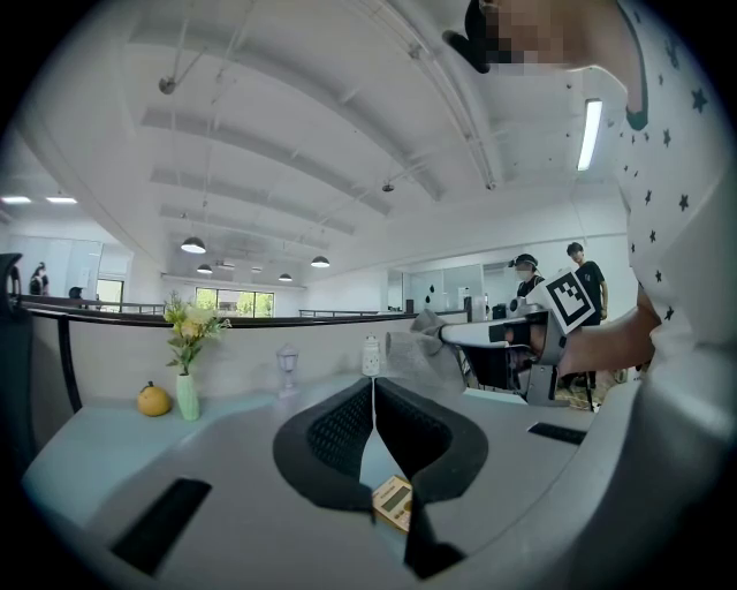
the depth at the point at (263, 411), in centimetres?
40.2cm
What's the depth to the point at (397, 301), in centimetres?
512.2cm
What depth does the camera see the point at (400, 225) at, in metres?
4.380m
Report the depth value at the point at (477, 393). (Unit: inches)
20.4in
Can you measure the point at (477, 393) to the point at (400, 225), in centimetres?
444.2cm
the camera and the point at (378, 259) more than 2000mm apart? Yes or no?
yes
